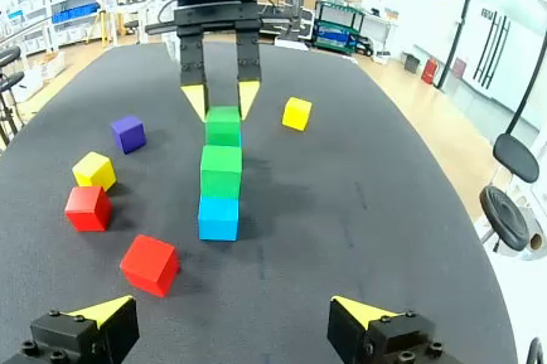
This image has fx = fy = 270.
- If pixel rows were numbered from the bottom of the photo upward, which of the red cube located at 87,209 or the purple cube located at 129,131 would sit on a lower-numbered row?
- The red cube
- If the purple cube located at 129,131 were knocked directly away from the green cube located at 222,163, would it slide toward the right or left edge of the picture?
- Left
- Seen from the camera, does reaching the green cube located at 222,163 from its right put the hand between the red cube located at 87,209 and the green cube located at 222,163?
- No
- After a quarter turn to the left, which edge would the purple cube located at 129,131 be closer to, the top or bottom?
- Bottom
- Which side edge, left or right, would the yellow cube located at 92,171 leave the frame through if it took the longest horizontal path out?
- Right
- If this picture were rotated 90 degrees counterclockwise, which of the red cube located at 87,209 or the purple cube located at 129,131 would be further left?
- The purple cube
